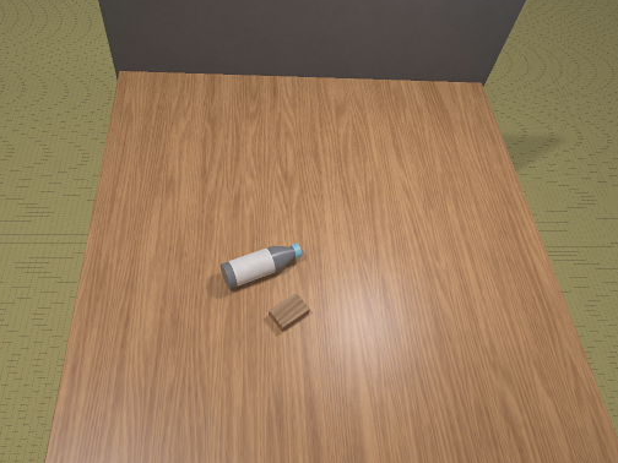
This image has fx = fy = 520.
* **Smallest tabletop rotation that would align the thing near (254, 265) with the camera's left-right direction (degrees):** 26°
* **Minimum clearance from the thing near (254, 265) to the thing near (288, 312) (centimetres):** 5.8 cm
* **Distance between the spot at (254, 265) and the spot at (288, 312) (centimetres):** 11.4 cm
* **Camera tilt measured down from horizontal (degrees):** 55°
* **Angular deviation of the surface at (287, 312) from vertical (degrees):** 89°
